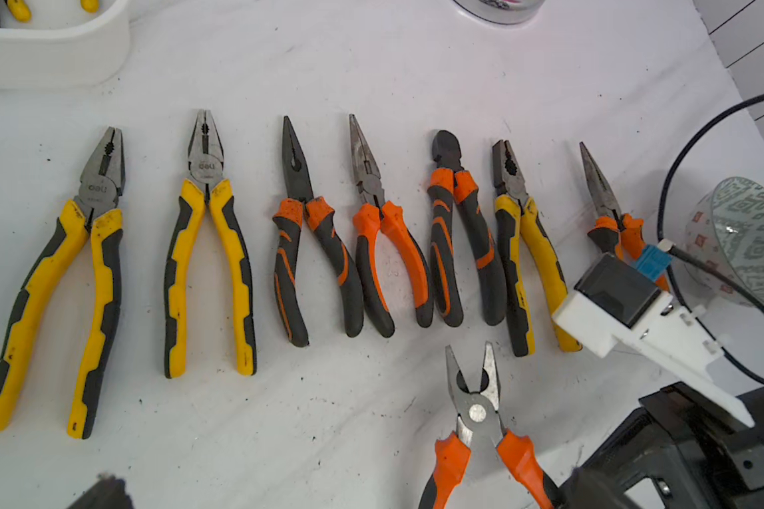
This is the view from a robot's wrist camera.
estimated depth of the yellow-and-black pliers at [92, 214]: 0.272 meters
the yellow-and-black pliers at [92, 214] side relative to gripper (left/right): left
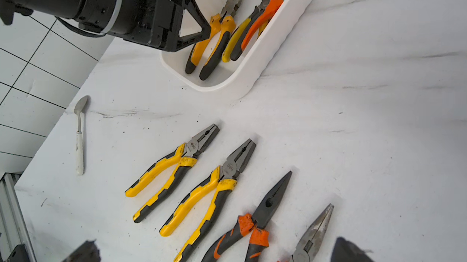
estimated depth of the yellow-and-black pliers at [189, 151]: 0.364 meters
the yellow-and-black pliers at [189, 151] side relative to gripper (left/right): left
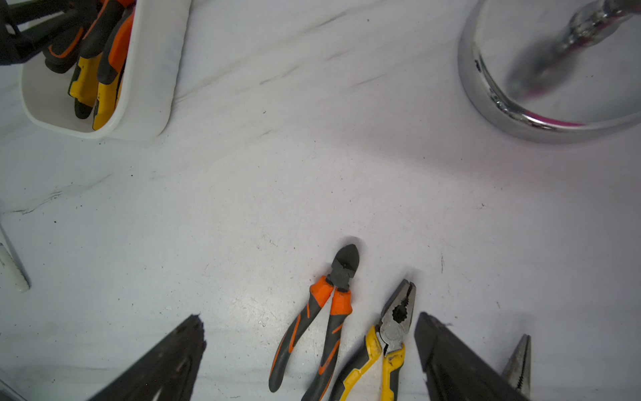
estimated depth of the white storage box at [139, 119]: 0.237 meters
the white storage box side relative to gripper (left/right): left
